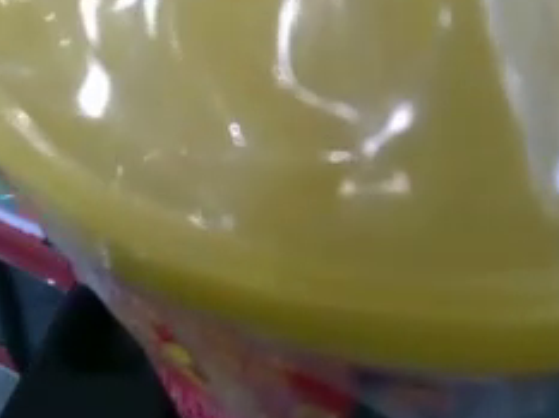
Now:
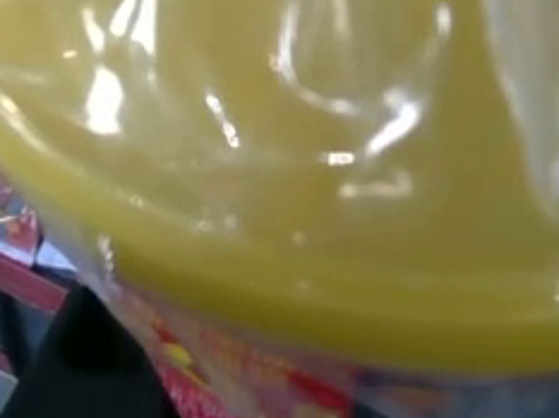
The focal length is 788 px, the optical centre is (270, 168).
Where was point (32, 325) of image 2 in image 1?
[35, 312]
